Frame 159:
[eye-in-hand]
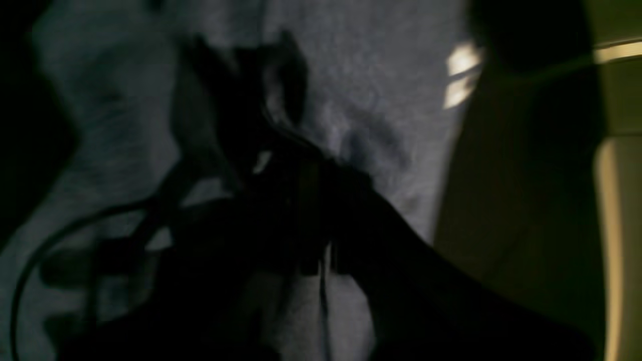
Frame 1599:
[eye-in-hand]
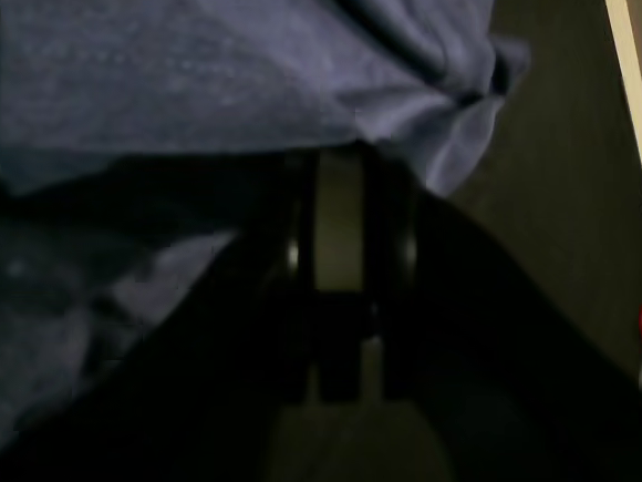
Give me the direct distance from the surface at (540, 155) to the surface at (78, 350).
39 cm
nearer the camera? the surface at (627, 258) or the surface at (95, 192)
the surface at (95, 192)
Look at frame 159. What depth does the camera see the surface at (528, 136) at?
26 cm
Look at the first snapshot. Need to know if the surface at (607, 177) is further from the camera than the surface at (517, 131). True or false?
true
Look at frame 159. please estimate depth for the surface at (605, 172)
36 cm
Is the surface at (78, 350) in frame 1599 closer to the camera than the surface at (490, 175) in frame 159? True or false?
true
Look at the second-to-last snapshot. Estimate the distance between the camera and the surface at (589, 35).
31 cm
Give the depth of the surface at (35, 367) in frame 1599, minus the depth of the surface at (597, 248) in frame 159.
-19 cm
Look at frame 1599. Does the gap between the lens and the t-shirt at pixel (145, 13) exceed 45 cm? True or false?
false
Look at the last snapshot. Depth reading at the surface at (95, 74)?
18 cm
